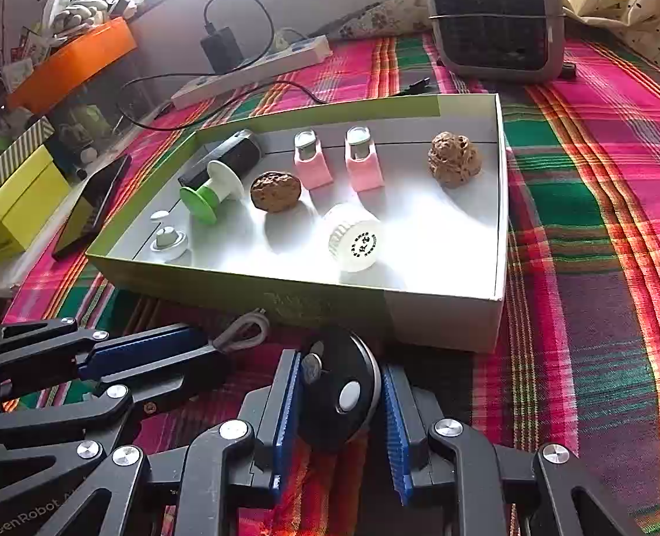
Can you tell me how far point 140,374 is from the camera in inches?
4.38

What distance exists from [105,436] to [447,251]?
0.15 metres

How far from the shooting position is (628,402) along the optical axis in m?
0.09

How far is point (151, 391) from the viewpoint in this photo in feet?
0.36

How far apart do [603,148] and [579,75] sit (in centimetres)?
14.3

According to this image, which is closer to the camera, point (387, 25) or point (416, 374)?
point (416, 374)

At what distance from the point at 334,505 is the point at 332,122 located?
0.726ft

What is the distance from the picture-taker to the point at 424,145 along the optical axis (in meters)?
0.22

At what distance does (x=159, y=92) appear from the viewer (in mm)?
612

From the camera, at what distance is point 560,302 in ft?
0.41

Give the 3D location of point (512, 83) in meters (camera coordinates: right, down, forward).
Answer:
(0.158, -0.161, 0.252)

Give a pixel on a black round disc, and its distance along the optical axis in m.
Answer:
[342,395], 0.106 m

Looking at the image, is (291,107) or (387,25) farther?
(387,25)

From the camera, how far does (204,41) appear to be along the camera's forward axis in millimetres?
431

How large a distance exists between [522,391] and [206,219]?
20.4 cm

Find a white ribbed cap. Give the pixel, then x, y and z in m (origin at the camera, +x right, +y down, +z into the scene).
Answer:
[355,243], at (0.011, -0.010, 0.153)

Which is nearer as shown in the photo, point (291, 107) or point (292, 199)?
point (292, 199)

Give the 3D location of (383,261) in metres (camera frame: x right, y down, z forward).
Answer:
(0.025, -0.003, 0.166)

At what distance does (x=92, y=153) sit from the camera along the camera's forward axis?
20.57 inches
